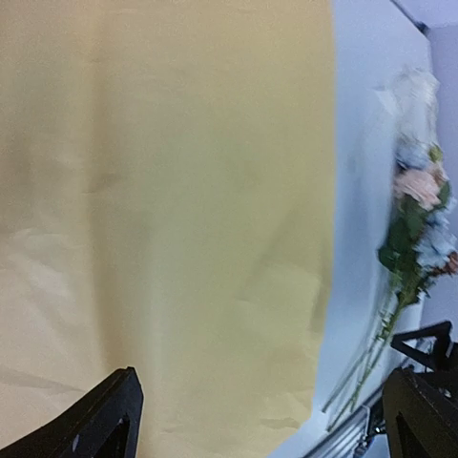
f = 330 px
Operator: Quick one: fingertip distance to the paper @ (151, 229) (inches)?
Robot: It's 6.1 inches.
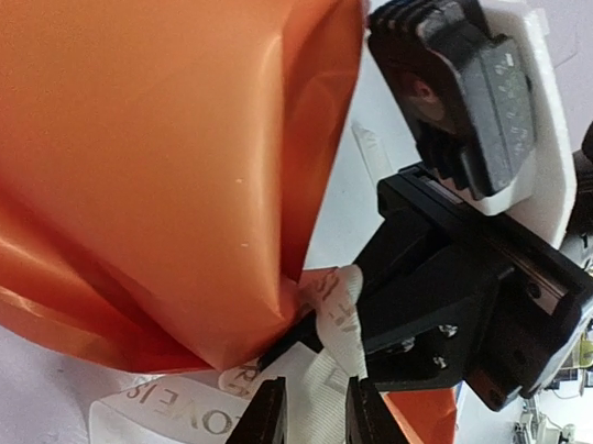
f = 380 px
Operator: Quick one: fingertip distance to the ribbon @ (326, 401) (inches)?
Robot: It's 0.2 inches.
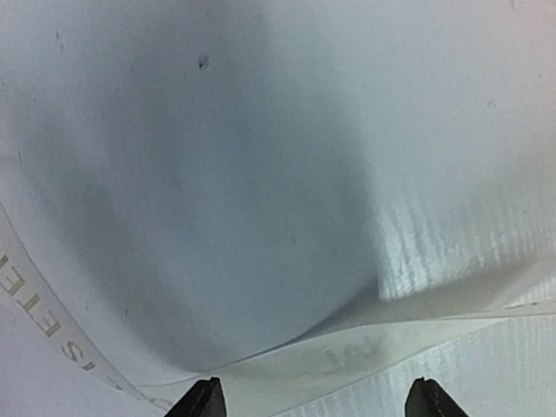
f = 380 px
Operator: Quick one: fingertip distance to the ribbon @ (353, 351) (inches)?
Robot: It's 1.3 inches.
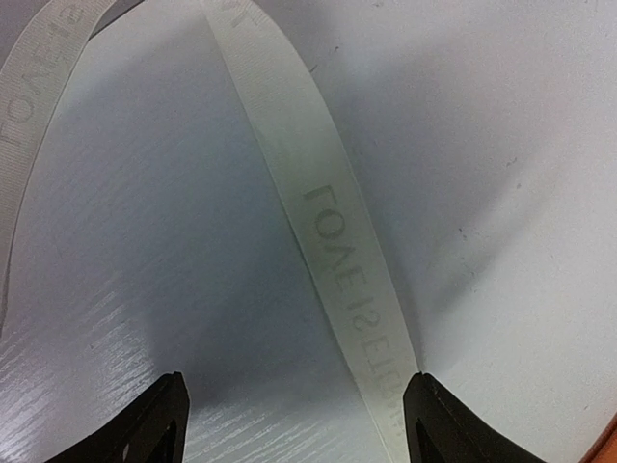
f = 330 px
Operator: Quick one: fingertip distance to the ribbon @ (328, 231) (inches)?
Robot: It's 2.0 inches.
